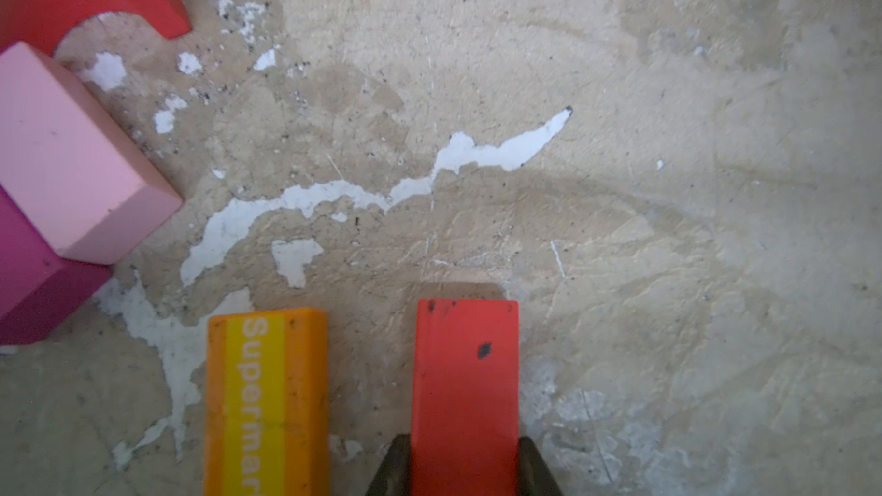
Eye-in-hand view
What's the approach distance from the fingertips to the pink block at x=75, y=157? I need it in cm. A rough figure will do. Around 4 cm.
For alignment with the orange block at x=266, y=433, how should the TCP move across and up or down in its own frame? I need it in cm. A rough figure will do. Left 5 cm, up 1 cm.
gripper-frame offset to the red brick at x=464, y=388? I need it in cm. A rough figure will do. Right 0 cm, up 2 cm, forward 0 cm.
